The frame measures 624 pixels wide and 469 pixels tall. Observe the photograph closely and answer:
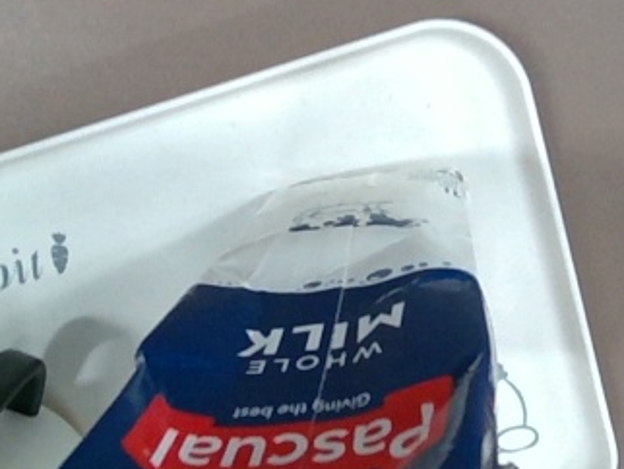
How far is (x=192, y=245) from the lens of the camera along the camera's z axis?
0.973ft

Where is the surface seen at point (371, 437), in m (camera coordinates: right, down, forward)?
(0.010, 0.033, 0.122)

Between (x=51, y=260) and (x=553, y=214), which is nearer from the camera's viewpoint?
(x=553, y=214)

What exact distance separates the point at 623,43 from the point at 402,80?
0.272 ft

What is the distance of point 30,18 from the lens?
0.283 metres

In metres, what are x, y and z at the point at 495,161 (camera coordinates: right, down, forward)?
(0.068, -0.027, 0.275)

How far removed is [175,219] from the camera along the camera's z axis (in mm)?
295

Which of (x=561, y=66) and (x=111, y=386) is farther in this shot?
(x=111, y=386)

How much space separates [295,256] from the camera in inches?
7.64

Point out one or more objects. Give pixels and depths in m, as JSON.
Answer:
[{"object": "crumpled carton", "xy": [309, 413], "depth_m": 0.129}, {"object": "tray", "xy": [328, 132], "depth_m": 0.278}]

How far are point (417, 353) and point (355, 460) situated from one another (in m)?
0.032

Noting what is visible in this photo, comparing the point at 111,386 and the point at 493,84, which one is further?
the point at 111,386

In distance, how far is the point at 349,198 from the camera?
10.36 inches

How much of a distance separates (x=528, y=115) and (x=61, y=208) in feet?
0.597

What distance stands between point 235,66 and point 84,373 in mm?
141

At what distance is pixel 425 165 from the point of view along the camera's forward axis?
0.909 ft

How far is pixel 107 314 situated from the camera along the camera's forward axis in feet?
1.017

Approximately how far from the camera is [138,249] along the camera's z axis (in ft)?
0.983
